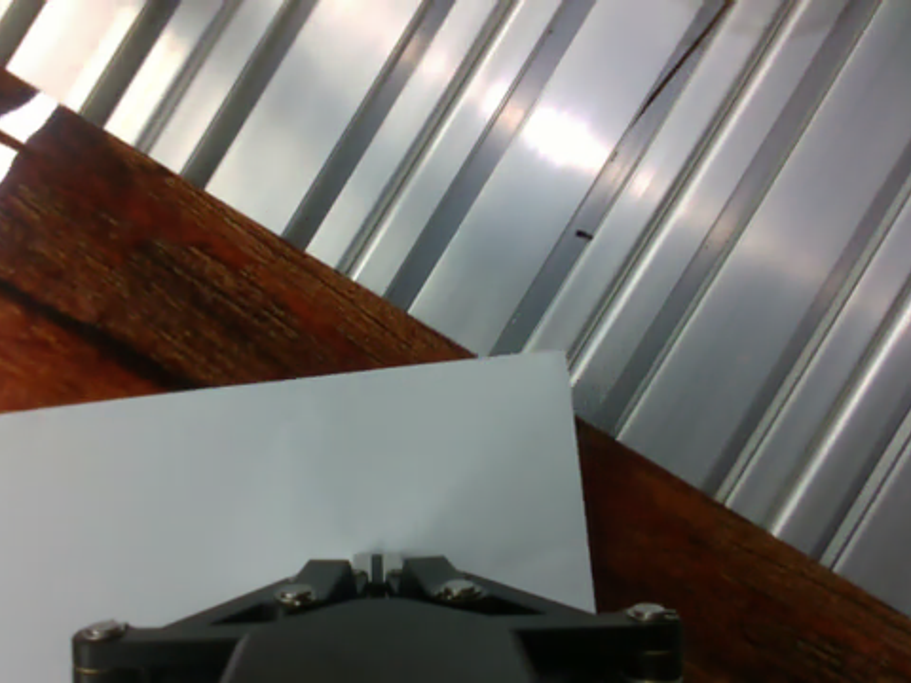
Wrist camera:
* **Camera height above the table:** 28.0 centimetres.
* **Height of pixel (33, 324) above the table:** 0.0 centimetres.
